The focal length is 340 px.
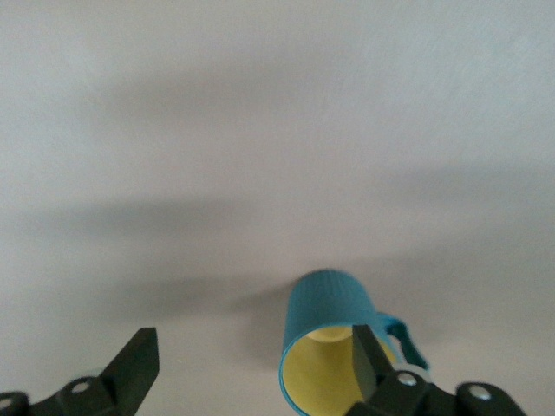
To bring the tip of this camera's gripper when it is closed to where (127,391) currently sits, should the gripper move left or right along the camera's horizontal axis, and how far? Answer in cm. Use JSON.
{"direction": "left", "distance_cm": 4.3}

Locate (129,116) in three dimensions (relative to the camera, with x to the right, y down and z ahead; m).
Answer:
(-0.126, -0.078, 0.280)

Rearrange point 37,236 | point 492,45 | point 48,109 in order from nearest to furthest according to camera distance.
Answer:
point 492,45, point 48,109, point 37,236

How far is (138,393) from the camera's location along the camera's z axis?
128 mm

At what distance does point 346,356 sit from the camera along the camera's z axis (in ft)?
0.988

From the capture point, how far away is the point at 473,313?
0.302 metres

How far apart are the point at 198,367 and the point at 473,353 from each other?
0.264 m

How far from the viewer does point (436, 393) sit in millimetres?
103

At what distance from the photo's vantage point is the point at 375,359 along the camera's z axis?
0.119 meters

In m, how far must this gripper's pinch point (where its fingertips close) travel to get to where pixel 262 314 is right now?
0.156

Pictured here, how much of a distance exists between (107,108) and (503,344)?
0.411 metres

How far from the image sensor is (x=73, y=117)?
11.02 inches

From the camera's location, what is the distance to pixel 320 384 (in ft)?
0.898

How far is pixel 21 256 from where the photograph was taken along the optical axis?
1.035 ft

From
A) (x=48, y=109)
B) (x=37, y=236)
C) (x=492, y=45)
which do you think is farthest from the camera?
(x=37, y=236)

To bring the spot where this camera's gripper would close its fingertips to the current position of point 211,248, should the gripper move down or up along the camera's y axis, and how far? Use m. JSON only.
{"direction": "up", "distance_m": 0.024}

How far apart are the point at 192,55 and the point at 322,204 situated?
0.161 meters

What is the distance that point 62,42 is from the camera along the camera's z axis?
26.5 centimetres

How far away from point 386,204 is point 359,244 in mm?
42

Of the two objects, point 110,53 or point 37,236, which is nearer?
point 110,53

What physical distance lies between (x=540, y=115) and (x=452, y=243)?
120 mm

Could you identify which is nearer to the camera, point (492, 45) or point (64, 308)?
point (492, 45)

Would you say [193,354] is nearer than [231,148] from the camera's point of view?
No

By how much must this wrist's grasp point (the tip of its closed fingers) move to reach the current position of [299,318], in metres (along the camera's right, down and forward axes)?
(0.026, 0.022, 0.088)

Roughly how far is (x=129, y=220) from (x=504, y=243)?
33.2cm

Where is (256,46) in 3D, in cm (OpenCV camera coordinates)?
(-1.8, -12.8, 26.2)

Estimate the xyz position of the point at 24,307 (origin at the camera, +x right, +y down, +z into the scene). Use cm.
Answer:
(-25.2, 9.7, 32.8)
